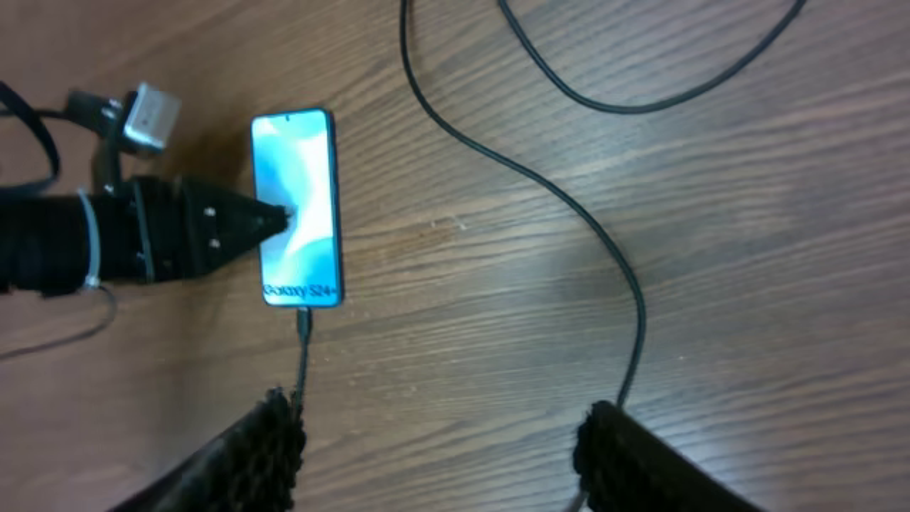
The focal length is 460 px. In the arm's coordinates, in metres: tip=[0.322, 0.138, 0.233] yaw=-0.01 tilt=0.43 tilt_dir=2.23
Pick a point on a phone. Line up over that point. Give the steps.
Phone: at (295, 172)
Going straight down, the gripper lands at: (545, 272)
Error right in the image ~ -0.199 m
Error up in the image ~ 0.073 m
Image right, in the arm's axes = (cos(yaw), sin(yaw)) = (cos(-0.01), sin(-0.01)) = (1.000, -0.010)
Image up, in the arm's axes = (-sin(yaw), cos(yaw)) = (0.010, 1.000)
Move = error right * image right + error up * image up = -0.199 * (1.000, -0.010) + 0.073 * (0.010, 1.000) = (-0.198, 0.075) m
Goal = tip + move = (0.322, 0.138) + (-0.198, 0.075) = (0.124, 0.213) m
Distance to move = sqrt((-0.198)**2 + 0.075**2) = 0.212 m
Already lined up (within 0.02 m)? 0.212 >= 0.02, so no
